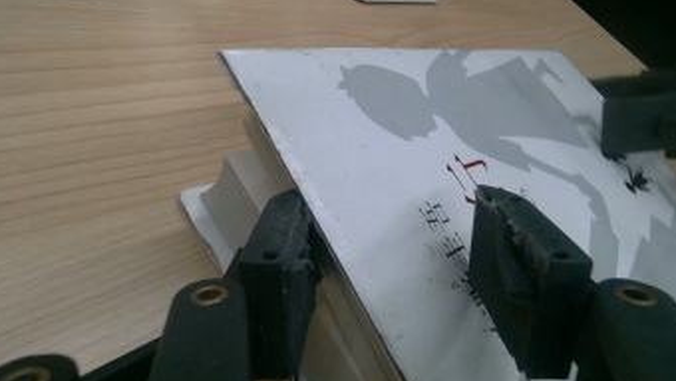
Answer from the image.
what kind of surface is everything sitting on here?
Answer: A light wood-grain surface
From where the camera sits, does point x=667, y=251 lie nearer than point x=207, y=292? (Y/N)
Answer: N
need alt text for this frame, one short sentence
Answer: A black gripper is positioned over a white book with a grey silhouette on its cover.
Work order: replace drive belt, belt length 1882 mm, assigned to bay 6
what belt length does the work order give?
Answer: The work order gives a belt length of 1882 mm.
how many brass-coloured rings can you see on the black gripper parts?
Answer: Three
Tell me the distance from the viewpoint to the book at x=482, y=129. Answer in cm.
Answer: 16.2 cm
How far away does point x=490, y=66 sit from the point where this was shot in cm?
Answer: 19.1 cm
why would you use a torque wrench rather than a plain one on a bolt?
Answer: It lets you tighten the bolt to a set torque so it's neither too loose nor overtightened.
